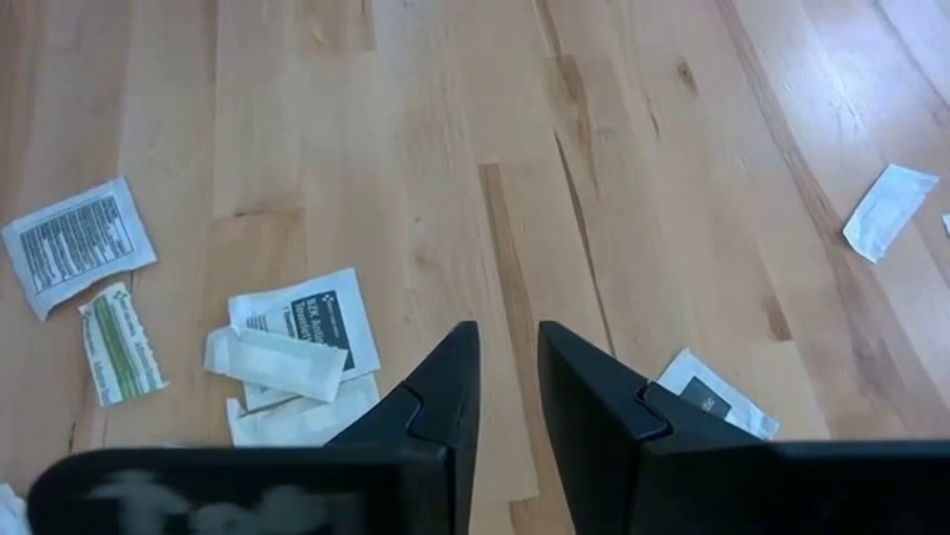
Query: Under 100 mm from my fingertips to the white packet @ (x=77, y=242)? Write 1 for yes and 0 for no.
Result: 0
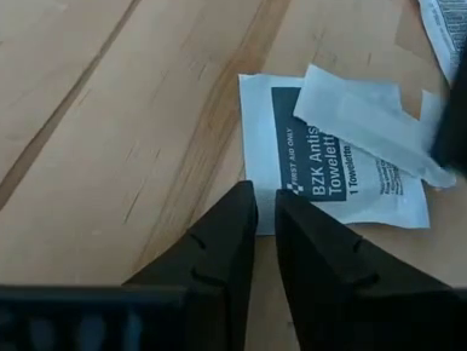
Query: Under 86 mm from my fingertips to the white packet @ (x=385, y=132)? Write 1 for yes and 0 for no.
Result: 1
